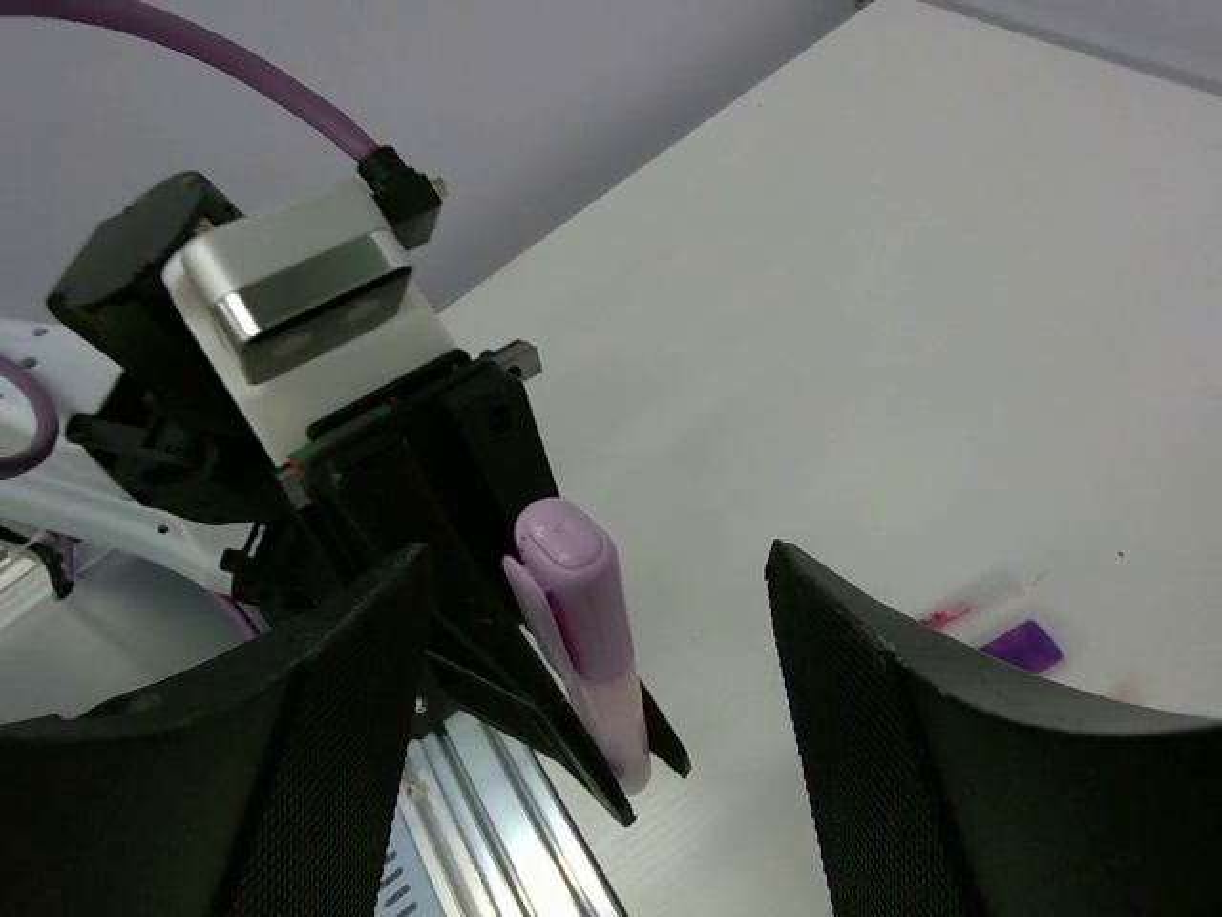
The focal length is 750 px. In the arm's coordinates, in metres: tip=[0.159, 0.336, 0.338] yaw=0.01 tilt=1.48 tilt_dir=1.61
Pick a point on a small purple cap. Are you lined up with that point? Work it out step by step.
Small purple cap: pixel (1024, 644)
Where the gripper would land if it went straight down: (597, 564)
Error right in the picture: about 0.143 m
Error up in the picture: about 0.078 m (measured in the arm's xy plane; from this camera angle, the point appears below the landing spot)
Picture right, in the arm's axes = (cos(yaw), sin(yaw)) = (cos(0.01), sin(0.01)) = (1.000, 0.010)
Picture up, in the arm's axes = (-sin(yaw), cos(yaw)) = (-0.010, 1.000)
Move = error right * picture right + error up * picture up = 0.143 * (1.000, 0.010) + 0.078 * (-0.010, 1.000) = (0.142, 0.079) m
New position = tip + move = (0.159, 0.336) + (0.142, 0.079) = (0.301, 0.415) m
Distance to move = sqrt(0.142^2 + 0.079^2) = 0.162 m
Lined up (within 0.02 m)? 0.162 >= 0.02, so no
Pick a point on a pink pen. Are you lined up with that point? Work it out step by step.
Pink pen: pixel (566, 583)
Where the gripper would land if it went straight down: (597, 564)
Error right in the picture: about -0.002 m
Error up in the picture: about -0.008 m
Picture right, in the arm's axes = (cos(yaw), sin(yaw)) = (cos(0.01), sin(0.01)) = (1.000, 0.010)
Picture up, in the arm's axes = (-sin(yaw), cos(yaw)) = (-0.010, 1.000)
Move = error right * picture right + error up * picture up = -0.002 * (1.000, 0.010) + (-0.008) * (-0.010, 1.000) = (-0.002, -0.008) m
New position = tip + move = (0.159, 0.336) + (-0.002, -0.008) = (0.157, 0.328) m
Distance to move = sqrt((-0.002)^2 + (-0.008)^2) = 0.008 m
Lined up (within 0.02 m)? 0.008 < 0.02, so yes
